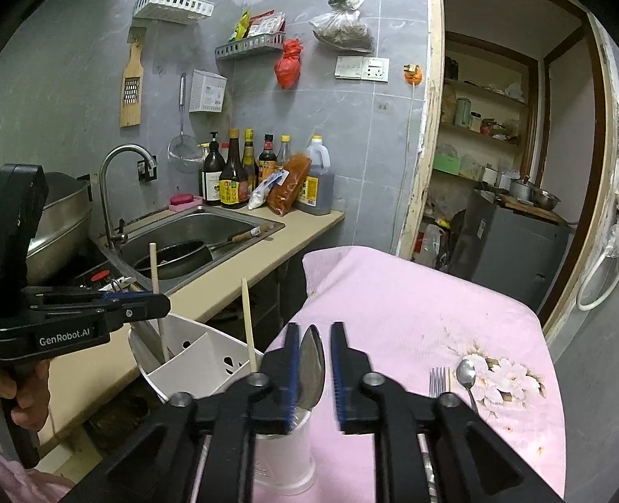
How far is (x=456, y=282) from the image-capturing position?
46.9 centimetres

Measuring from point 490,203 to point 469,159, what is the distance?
36.34 inches

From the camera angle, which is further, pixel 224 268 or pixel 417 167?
pixel 417 167

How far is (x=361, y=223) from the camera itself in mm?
843

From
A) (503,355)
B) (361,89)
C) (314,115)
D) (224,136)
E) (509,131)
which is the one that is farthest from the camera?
(509,131)

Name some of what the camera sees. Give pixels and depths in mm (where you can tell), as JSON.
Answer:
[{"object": "white plastic divided utensil holder", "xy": [194, 359], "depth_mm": 188}, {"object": "fork", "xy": [438, 382], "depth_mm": 279}, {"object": "pink-clothed table", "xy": [412, 301], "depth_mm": 427}, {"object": "steel spoon", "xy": [312, 365]}]

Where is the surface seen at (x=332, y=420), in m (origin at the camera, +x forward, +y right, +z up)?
(0.232, 0.025, -0.184)

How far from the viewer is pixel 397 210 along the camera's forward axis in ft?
2.544

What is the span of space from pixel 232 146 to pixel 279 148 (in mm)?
193

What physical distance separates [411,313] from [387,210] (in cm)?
46.0

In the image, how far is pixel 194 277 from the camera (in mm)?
439

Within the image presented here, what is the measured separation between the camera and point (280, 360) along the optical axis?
0.092 m

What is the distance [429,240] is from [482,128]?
1.032m

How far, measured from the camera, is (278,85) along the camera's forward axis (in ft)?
2.554

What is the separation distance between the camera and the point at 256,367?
0.557 feet

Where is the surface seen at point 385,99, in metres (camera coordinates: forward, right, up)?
(0.649, 0.229, 0.468)

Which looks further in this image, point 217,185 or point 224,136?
point 224,136

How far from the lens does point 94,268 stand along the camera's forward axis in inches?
12.98
